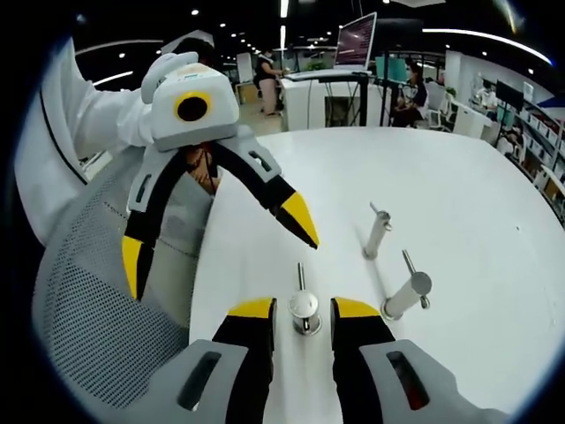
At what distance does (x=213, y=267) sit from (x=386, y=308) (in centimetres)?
19.7

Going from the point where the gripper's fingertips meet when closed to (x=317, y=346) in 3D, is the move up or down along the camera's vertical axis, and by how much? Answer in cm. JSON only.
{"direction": "down", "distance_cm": 5.5}

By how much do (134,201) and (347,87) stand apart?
202.7 centimetres

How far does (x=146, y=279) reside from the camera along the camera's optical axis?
10.7 centimetres

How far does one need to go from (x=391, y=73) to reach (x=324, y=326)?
195.5 centimetres

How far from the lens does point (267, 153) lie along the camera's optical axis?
0.538 feet

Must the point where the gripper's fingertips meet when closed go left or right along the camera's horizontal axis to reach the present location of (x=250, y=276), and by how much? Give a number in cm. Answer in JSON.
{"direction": "left", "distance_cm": 5.2}

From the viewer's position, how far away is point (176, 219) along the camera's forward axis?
0.833 ft

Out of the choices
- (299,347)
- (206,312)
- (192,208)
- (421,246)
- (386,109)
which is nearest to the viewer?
(299,347)

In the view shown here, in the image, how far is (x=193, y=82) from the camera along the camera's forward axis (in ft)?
0.287

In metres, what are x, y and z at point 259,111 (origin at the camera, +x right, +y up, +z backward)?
(-0.809, 2.422, -3.823)

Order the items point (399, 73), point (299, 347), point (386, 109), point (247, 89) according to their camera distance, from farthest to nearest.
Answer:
1. point (247, 89)
2. point (386, 109)
3. point (399, 73)
4. point (299, 347)

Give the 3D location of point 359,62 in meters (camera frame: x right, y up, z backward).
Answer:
(0.222, 0.519, -0.444)

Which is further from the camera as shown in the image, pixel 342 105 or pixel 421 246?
pixel 342 105

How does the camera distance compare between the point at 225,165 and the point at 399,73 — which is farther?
the point at 399,73

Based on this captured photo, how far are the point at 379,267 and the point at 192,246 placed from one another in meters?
0.267

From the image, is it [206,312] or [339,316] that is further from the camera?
[206,312]

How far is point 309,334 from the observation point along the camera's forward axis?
0.482ft

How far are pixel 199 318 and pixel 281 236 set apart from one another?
141 millimetres

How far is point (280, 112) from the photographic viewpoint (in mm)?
3328

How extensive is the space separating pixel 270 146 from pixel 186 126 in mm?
344

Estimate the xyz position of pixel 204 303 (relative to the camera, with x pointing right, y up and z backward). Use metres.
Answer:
(-0.099, -0.096, -0.174)

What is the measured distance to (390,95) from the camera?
5.201 ft

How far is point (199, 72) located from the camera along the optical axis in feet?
0.299

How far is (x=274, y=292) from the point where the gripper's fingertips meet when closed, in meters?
0.062

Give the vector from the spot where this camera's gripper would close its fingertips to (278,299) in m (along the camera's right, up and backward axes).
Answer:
(-0.020, -0.022, -0.050)

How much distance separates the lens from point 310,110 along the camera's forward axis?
1.802 m
